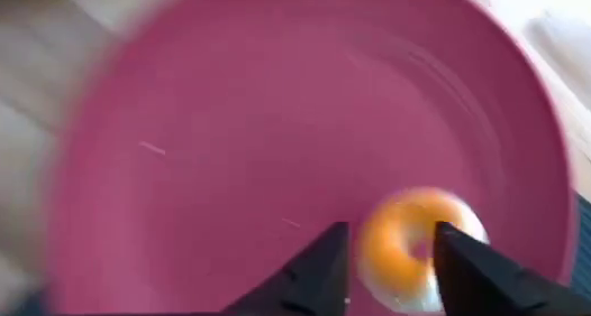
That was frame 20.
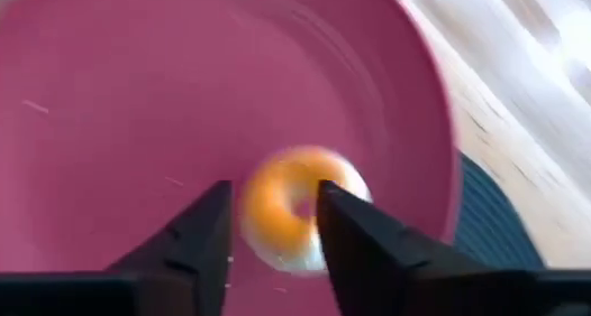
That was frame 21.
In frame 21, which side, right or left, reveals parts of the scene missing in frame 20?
right

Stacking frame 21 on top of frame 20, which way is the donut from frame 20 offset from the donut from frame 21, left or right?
right

